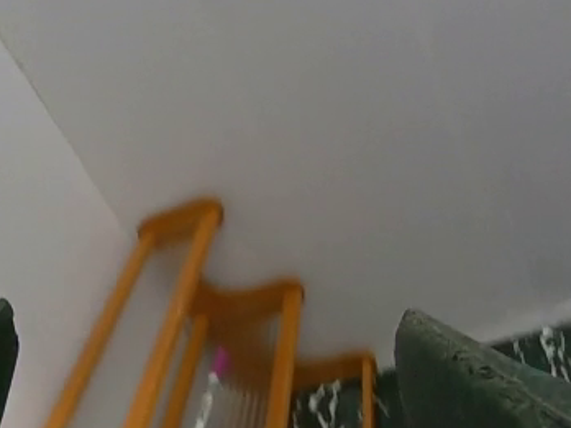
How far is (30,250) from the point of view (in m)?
0.56

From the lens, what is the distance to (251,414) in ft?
2.20

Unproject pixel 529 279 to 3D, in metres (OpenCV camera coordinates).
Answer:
(0.275, 0.075, 0.766)

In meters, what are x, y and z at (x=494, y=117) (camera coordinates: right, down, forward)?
(0.207, -0.096, 0.675)

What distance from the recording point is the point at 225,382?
2.253ft

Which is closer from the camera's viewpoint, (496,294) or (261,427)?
(261,427)

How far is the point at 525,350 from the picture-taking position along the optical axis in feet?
2.46

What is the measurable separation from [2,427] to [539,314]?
1.962ft

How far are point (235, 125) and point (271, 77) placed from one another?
0.209ft

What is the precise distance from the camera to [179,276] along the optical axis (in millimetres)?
609

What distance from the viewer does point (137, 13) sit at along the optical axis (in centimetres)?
62.4

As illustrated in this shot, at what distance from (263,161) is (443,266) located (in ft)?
0.80

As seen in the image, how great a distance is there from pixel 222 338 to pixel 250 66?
324 millimetres

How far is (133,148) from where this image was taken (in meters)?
0.70

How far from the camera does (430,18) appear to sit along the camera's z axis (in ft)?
2.06

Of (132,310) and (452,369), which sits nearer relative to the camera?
(452,369)

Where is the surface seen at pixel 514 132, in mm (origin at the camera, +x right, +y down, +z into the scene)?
(229, -82, 682)

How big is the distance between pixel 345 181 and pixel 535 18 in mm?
236

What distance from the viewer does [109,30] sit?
632mm

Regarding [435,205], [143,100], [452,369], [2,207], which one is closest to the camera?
[452,369]

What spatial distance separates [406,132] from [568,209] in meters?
0.20

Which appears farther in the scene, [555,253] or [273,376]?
[555,253]

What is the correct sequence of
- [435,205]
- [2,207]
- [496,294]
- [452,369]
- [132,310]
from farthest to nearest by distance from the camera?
[496,294] → [435,205] → [132,310] → [2,207] → [452,369]
